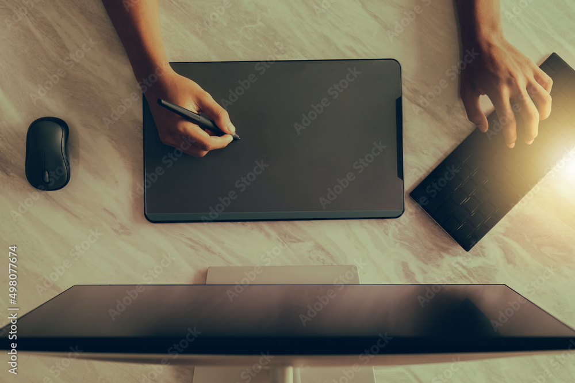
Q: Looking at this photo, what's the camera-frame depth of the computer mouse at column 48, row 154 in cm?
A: 55.2
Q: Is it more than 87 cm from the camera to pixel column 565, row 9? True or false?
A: false
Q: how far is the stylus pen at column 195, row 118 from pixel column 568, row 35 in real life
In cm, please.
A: 54.7
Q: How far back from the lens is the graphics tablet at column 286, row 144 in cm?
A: 55.7
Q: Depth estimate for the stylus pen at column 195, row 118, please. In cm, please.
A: 51.9
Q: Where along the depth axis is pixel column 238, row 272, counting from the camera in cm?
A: 55.3
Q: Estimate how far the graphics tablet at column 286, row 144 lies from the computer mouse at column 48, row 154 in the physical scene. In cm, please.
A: 33.1
